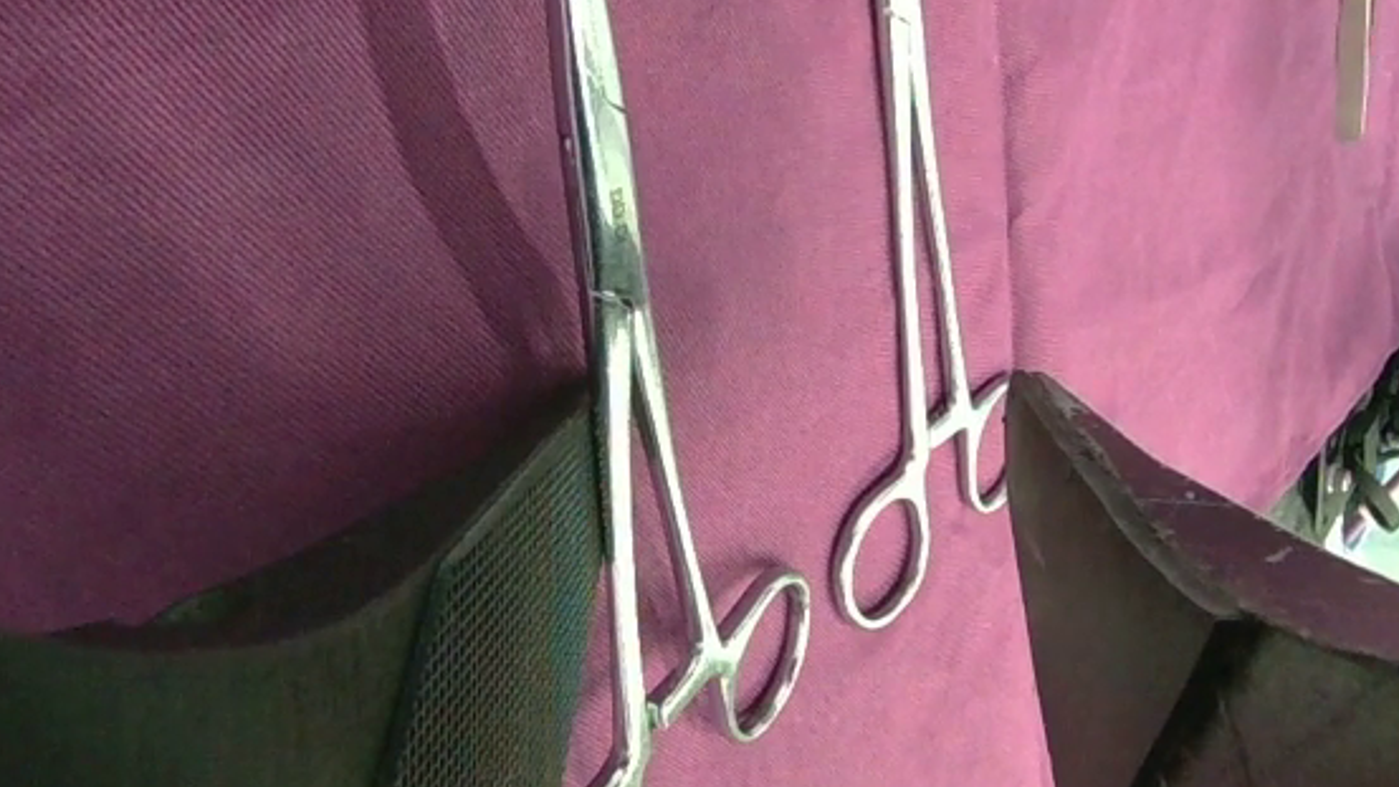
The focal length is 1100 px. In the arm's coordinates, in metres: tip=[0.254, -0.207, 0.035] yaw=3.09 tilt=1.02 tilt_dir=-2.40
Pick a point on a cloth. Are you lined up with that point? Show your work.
Cloth: pixel (145, 269)
Where the gripper would land if lowered straight down: (696, 366)
Gap right in the picture ≈ -0.073 m
Gap up in the picture ≈ 0.027 m
Picture right, in the arm's axes = (cos(yaw), sin(yaw)) = (cos(3.09), sin(3.09)) = (-0.999, 0.052)
Picture up, in the arm's axes = (-sin(yaw), cos(yaw)) = (-0.052, -0.999)
Move = gap right · picture right + gap up · picture up = -0.073 · (-0.999, 0.052) + 0.027 · (-0.052, -0.999) = (0.072, -0.031) m
New position = tip + move = (0.254, -0.207) + (0.072, -0.031) = (0.326, -0.238) m
Length of the move = √(0.072² + (-0.031)²) = 0.078 m
Lined up (within 0.02 m)? 0.078 ≥ 0.02, so no
